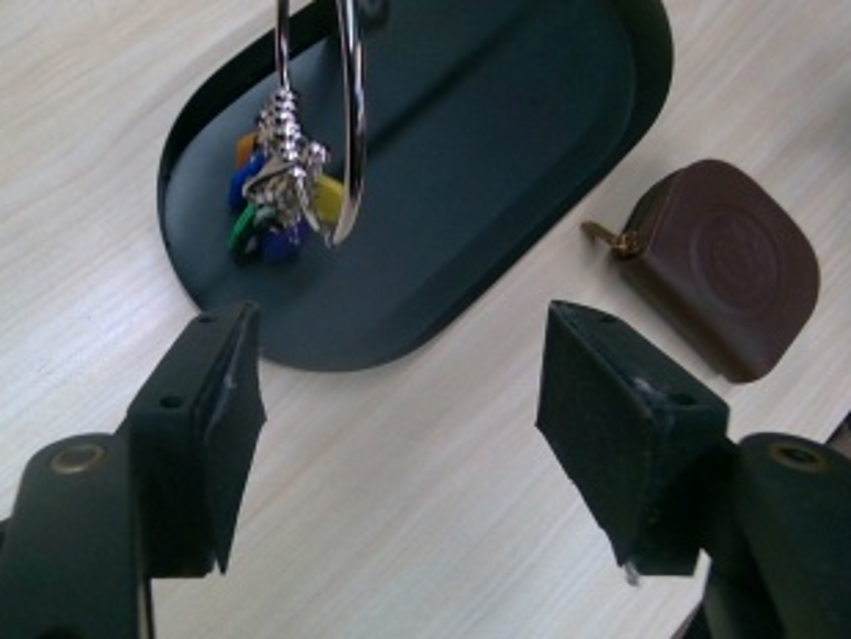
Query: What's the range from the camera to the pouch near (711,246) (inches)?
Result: 11.8 in, roughly.
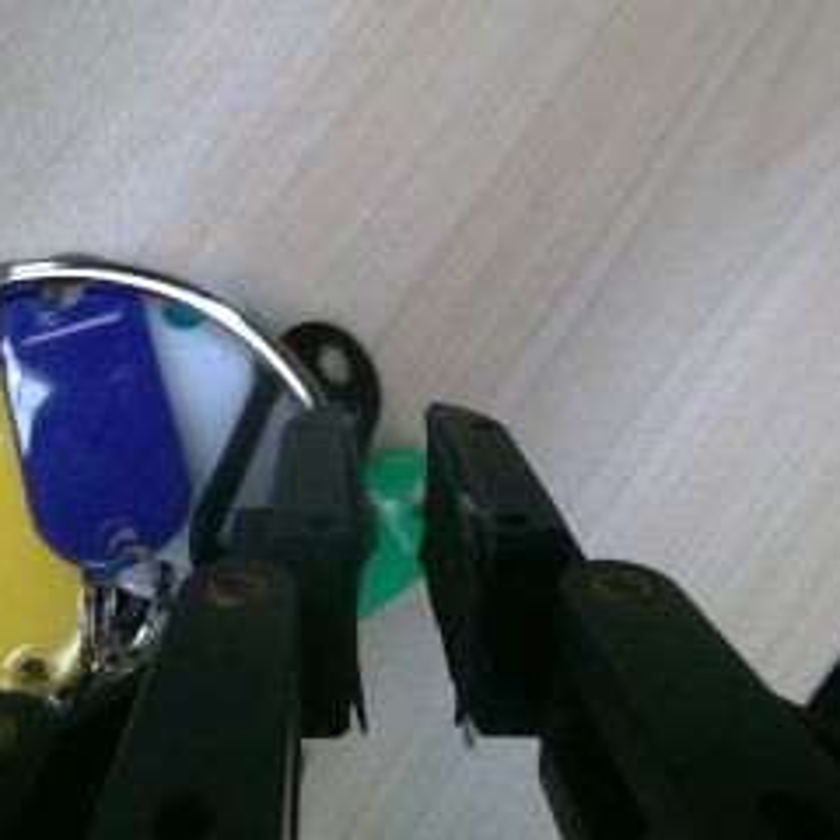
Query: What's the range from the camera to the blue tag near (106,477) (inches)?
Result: 4.1 in, roughly.
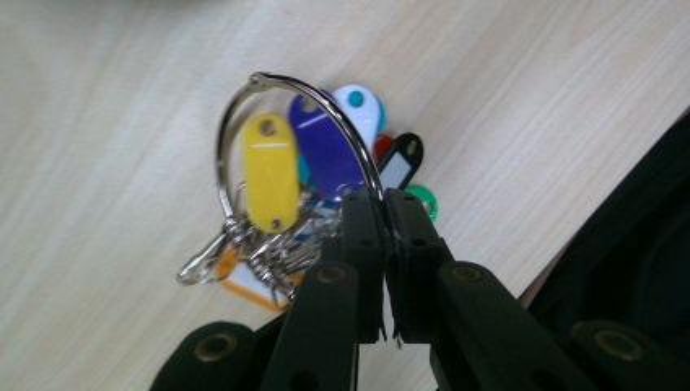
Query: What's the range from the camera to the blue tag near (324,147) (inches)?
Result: 5.2 in, roughly.
